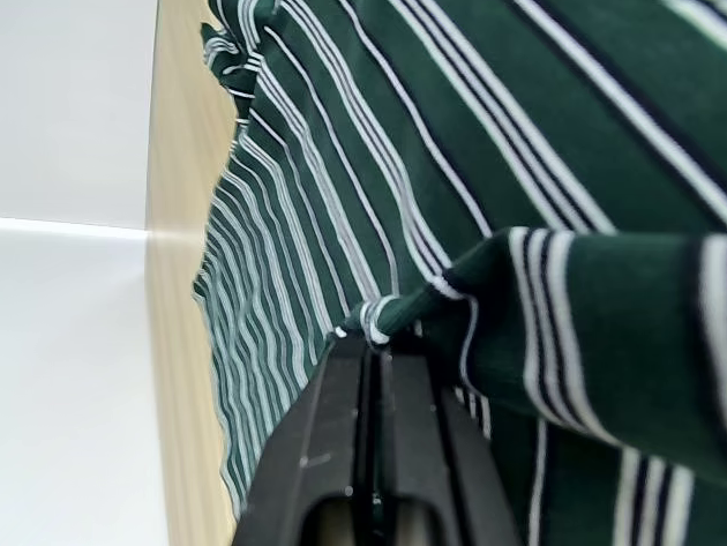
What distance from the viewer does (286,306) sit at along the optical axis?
171 millimetres

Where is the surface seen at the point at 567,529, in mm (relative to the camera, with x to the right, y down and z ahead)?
(41, 52, 66)

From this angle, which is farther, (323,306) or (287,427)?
(323,306)

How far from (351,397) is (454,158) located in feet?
0.209

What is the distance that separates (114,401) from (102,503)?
17.1 centimetres

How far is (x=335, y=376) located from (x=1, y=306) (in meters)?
0.881

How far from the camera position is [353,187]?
0.128 meters

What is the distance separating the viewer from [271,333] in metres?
0.187

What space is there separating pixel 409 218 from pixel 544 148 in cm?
4.0

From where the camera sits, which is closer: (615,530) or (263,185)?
(615,530)

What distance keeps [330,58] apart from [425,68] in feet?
0.173

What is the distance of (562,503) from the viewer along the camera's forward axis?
67mm

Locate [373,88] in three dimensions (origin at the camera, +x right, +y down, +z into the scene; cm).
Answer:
(0.3, -5.9, 11.7)

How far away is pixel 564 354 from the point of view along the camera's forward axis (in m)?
0.062

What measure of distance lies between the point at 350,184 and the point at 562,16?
0.248 ft

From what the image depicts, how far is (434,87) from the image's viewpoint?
0.096 meters

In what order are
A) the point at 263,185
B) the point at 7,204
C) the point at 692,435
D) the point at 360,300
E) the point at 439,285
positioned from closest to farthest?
1. the point at 692,435
2. the point at 439,285
3. the point at 360,300
4. the point at 263,185
5. the point at 7,204

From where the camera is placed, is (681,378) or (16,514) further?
(16,514)

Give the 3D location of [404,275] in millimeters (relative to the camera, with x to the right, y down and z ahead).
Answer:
(12, 1, 102)

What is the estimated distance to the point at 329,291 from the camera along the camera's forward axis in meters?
0.139

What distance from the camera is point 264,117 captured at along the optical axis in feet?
0.596

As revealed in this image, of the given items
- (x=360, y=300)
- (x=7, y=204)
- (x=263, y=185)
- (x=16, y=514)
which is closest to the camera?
(x=360, y=300)

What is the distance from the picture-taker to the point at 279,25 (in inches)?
6.49
